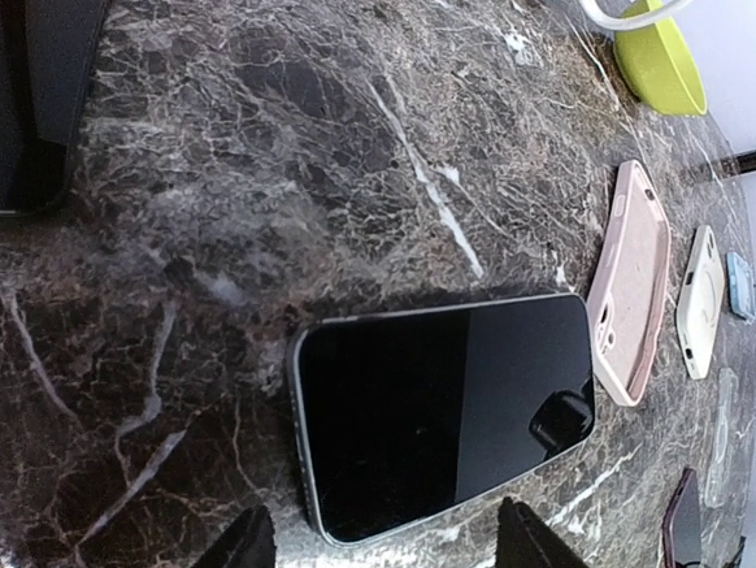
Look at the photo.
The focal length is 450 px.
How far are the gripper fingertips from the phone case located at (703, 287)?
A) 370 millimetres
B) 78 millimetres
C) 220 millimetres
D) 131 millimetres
A

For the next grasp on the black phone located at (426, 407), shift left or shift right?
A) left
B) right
B

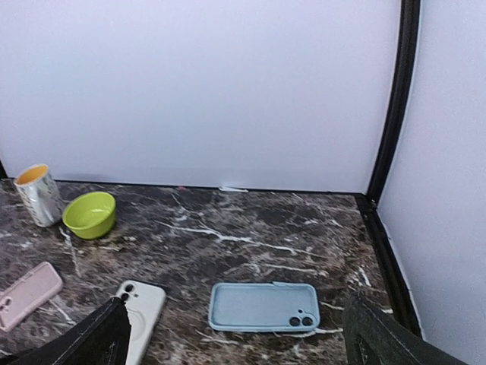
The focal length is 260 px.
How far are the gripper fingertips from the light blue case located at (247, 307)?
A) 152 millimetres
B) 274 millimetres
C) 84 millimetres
B

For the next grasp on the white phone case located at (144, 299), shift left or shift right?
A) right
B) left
B

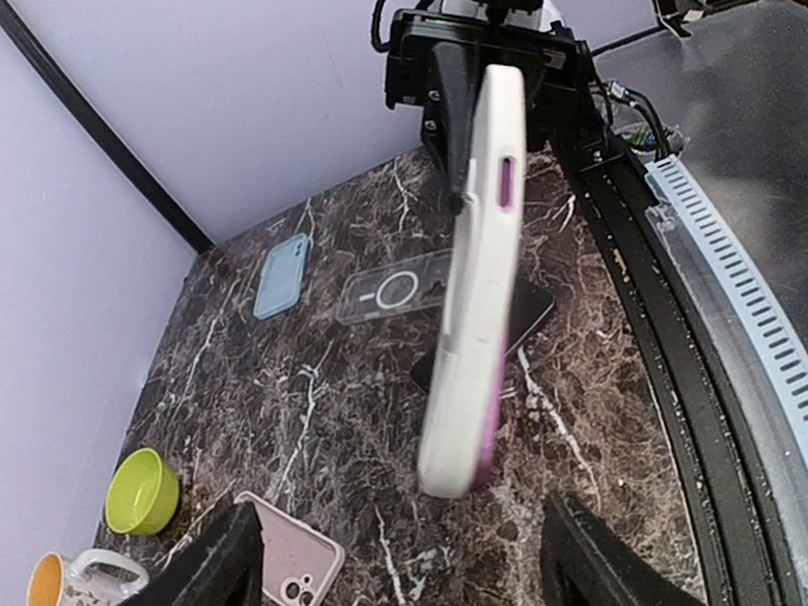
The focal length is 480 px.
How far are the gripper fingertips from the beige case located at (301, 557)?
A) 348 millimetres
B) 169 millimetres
A

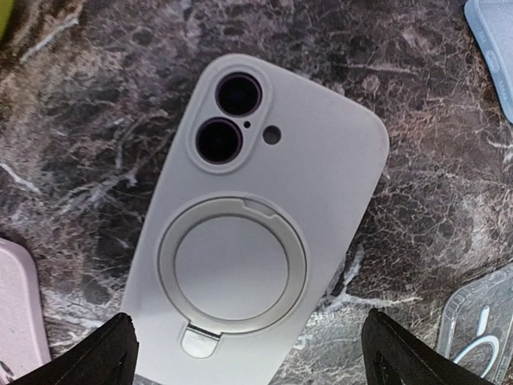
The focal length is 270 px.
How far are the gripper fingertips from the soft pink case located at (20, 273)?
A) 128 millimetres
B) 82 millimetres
A

